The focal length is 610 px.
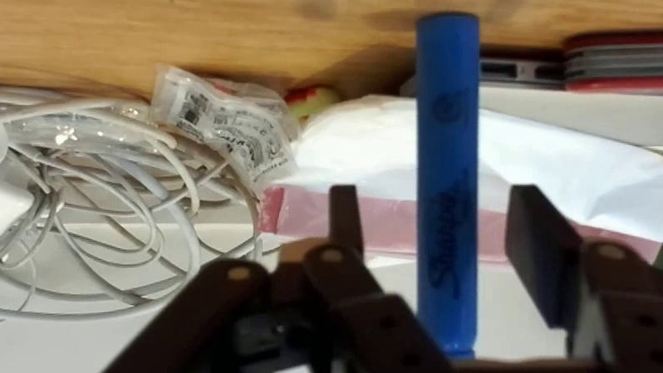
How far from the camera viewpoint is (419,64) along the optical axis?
0.548 feet

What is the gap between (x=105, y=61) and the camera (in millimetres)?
213

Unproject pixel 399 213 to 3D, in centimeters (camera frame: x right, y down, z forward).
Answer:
(3.3, 1.3, 30.0)

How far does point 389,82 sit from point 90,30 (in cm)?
11.3

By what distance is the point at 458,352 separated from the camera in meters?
0.162

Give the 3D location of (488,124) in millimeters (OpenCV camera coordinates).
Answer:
(59, -23, 228)

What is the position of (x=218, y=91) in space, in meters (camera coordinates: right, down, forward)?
(-0.042, -0.035, 0.223)

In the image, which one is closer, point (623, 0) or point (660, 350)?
point (660, 350)

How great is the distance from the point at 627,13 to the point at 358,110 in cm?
8.5

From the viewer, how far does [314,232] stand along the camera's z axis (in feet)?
0.982

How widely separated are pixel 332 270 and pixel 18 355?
15.73 inches

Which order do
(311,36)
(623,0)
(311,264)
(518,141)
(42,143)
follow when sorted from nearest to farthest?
(311,264), (623,0), (311,36), (518,141), (42,143)

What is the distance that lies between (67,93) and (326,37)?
0.426 feet

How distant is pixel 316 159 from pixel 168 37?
0.089 m

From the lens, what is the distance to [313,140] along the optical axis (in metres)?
0.233

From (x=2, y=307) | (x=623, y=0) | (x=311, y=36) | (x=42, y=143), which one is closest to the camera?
(x=623, y=0)

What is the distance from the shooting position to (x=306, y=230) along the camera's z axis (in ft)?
0.973

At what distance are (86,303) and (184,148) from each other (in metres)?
0.193

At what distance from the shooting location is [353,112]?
20.7 cm

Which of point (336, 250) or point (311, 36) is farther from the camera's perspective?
point (311, 36)

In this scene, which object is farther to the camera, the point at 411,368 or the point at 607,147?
the point at 607,147

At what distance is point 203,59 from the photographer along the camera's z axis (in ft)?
0.692

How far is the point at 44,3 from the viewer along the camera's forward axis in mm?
159
